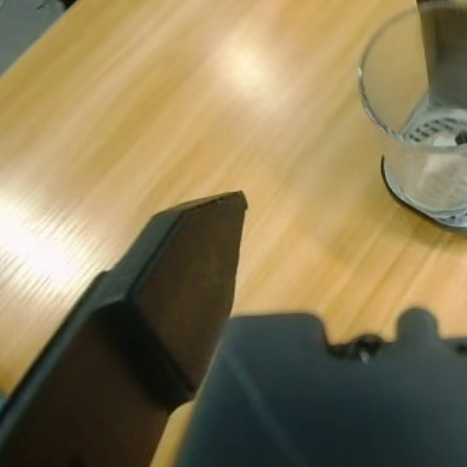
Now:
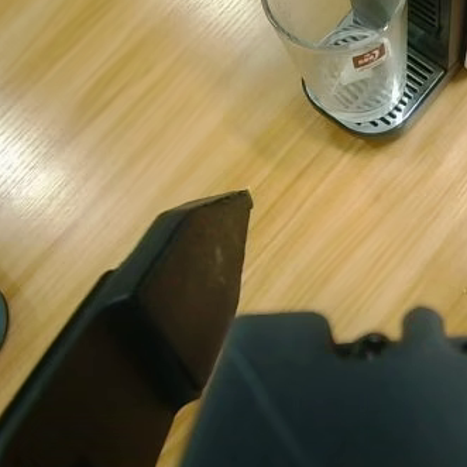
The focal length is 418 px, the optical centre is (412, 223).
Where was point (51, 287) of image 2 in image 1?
hidden
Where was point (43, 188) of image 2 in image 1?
hidden
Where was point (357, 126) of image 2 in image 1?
[450, 219]
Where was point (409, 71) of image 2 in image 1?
out of view
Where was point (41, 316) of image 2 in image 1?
out of view
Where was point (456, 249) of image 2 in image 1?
out of view
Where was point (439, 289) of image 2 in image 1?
out of view
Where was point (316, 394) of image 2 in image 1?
on the gripper
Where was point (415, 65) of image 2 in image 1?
out of view
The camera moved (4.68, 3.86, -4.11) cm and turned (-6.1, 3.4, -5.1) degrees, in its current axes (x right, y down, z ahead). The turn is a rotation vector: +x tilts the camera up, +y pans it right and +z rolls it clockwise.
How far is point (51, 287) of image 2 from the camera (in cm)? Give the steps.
Same point in image 1: hidden, so can't triangulate
Depth by eye: about 28.1 cm
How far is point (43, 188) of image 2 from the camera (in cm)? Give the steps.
Same point in image 1: hidden, so can't triangulate
Depth by eye: about 29.6 cm
